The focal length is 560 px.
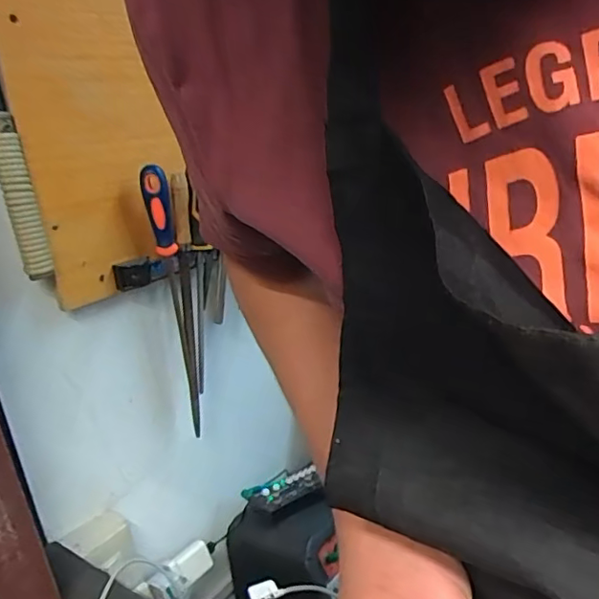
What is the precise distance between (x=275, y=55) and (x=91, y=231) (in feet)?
1.442

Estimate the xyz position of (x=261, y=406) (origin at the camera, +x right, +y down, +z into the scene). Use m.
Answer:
(-0.062, 0.174, 0.906)

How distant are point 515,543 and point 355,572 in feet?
0.348

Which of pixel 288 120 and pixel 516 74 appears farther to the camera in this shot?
pixel 288 120

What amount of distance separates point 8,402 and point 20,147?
0.257 metres

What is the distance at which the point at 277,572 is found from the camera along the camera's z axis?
2.356ft

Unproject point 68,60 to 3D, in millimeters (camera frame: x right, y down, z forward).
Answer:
(-238, -246, 573)

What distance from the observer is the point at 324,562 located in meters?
0.729

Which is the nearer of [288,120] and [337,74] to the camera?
[337,74]

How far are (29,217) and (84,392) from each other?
0.716ft

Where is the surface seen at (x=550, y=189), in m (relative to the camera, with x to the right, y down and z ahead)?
(0.083, -0.036, 0.183)

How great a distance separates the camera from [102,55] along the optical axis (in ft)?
1.973

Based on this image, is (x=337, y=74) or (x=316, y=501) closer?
(x=337, y=74)

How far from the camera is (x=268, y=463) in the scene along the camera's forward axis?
2.981 ft

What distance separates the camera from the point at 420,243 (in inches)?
7.78

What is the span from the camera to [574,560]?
202 mm

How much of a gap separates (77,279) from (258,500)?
41.1 cm

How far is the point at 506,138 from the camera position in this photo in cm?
18.4

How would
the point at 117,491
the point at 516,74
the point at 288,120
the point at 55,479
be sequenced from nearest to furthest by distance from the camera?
the point at 516,74
the point at 288,120
the point at 55,479
the point at 117,491

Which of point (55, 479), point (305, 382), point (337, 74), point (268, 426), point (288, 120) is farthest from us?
point (268, 426)

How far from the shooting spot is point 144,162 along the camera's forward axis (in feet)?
2.107

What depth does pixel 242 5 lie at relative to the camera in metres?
0.225

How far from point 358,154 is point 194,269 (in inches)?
20.73
